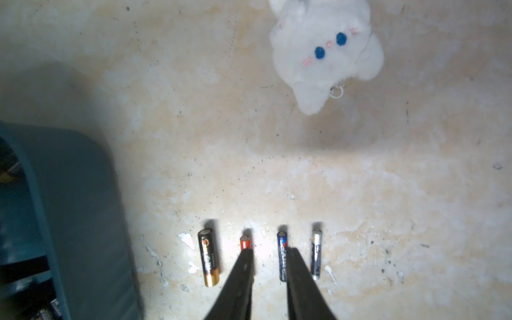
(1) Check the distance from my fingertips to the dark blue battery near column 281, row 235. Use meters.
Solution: That's about 0.074 m.
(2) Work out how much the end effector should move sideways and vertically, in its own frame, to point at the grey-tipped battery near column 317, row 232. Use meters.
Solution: It's 0.046 m to the right and 0.041 m down in the gripper's frame.
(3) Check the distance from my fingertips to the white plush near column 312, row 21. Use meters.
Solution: That's about 0.137 m.
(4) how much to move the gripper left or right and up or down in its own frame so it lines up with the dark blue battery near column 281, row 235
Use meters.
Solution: The sideways and vertical offset from the gripper's axis to the dark blue battery near column 281, row 235 is 0.014 m to the right and 0.045 m down.
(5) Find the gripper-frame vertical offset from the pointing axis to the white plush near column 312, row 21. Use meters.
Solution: The up/down move of the end effector in its own frame that lines it up with the white plush near column 312, row 21 is 0.109 m up.
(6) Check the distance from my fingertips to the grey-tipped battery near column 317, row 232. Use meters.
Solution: That's about 0.083 m.
